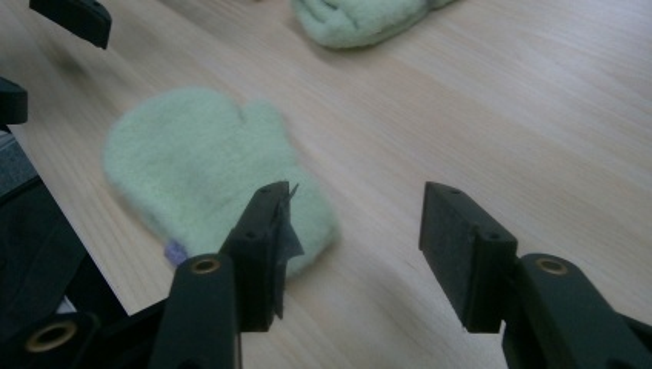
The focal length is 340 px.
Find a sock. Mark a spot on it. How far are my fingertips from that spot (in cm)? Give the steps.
Where the fingertips would meet: pixel (351, 203), depth ≈ 11.2 cm
Sock: pixel (197, 149), depth ≈ 14.6 cm
Forward = object depth - fingertip depth = 14.6 - 11.2 = 3.4 cm
Right of the fingertips ≈ -6.5 cm
Down from the fingertips ≈ -2.2 cm
Distance = √(forward² + right² + down²) = √(3.4² + (-6.5)² + (-2.2)²) = 7.7 cm
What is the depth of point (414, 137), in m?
0.171
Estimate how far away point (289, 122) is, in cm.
18.4
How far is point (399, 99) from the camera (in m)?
0.185
